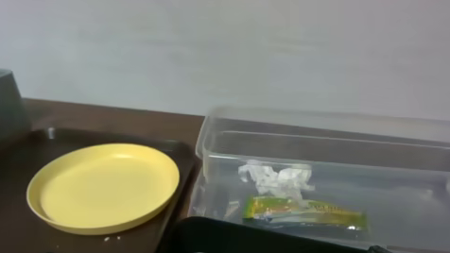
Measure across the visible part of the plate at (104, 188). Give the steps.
Actual size ≈ 18.0 cm
Edges: (27, 202), (178, 177)
Apparent size = √((178 − 27)² + (202 − 177)²) = 153 px
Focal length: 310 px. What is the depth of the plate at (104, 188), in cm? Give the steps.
Depth = focal length × actual size ÷ apparent size = 310 × 18.0 ÷ 153 = 36.5 cm
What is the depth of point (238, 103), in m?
0.589
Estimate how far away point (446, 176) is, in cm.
37.9
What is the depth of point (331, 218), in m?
0.344
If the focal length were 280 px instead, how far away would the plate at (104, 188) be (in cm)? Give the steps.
Depth = focal length × actual size ÷ apparent size = 280 × 18.0 ÷ 153 = 32.9 cm
